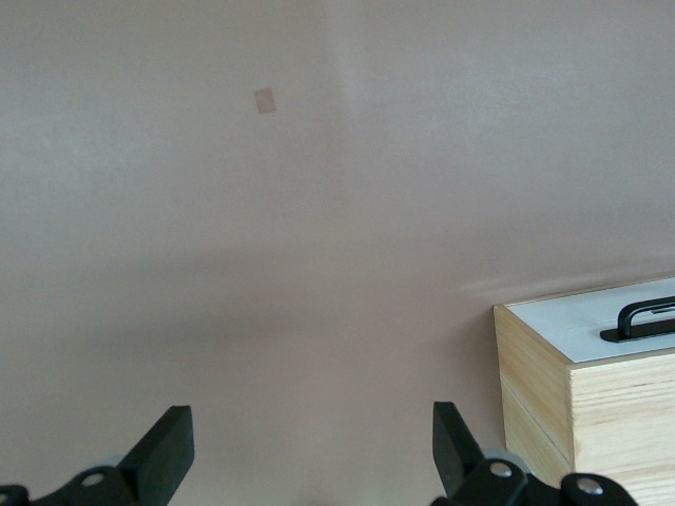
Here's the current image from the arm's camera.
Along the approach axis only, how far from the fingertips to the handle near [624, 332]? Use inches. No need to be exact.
roughly 10 inches
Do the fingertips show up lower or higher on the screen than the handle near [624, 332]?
lower
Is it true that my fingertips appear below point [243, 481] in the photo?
no
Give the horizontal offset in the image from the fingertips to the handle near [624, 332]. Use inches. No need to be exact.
12 inches right
